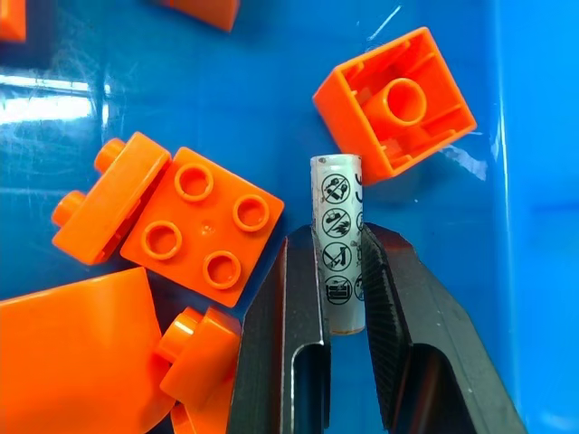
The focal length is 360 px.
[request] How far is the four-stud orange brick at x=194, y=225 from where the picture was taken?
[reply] 9.6 centimetres
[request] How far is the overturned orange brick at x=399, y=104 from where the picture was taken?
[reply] 10.5 centimetres
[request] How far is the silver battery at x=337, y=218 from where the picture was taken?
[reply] 9.5 centimetres
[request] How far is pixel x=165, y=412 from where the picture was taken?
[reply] 9.0 centimetres
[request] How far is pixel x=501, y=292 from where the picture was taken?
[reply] 12.4 centimetres
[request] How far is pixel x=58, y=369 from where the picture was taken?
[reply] 7.6 centimetres
